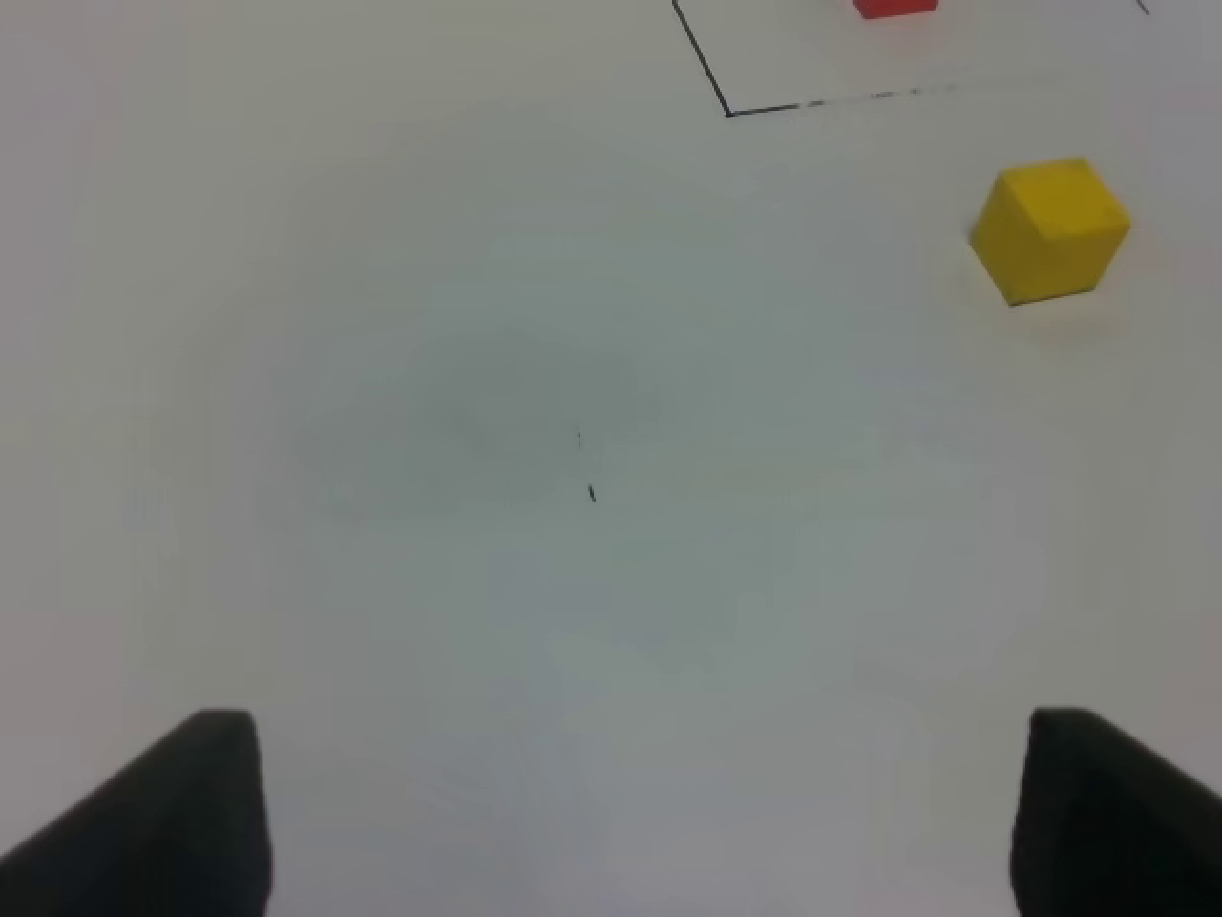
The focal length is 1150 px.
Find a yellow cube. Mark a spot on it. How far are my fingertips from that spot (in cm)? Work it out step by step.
Where the fingertips would meet: pixel (653, 748), depth ≈ 12.4 cm
Yellow cube: pixel (1051, 230), depth ≈ 44.4 cm
Ahead = object depth - fingertip depth = 44.4 - 12.4 = 32.0 cm
Right of the fingertips ≈ 16.0 cm
Down from the fingertips ≈ -12.0 cm
Total distance = √(ahead² + right² + down²) = √(32.0² + 16.0² + (-12.0)²) = 37.7 cm
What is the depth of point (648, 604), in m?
0.385
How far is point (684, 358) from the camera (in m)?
0.448
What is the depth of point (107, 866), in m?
0.088
